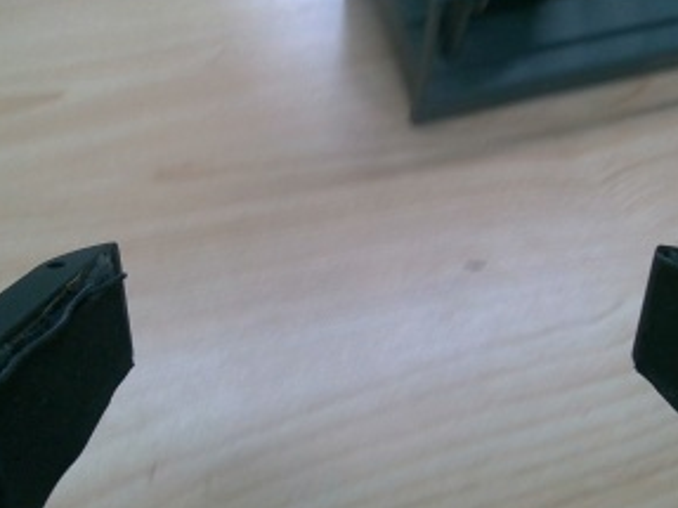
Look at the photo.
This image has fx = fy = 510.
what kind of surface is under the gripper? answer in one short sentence it's a light surface with a wood grain look.
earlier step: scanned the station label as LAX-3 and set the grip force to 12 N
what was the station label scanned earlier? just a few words LAX-3
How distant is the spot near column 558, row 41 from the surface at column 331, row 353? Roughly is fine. 167 mm
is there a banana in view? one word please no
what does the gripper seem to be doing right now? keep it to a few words hovering open, holding nothing
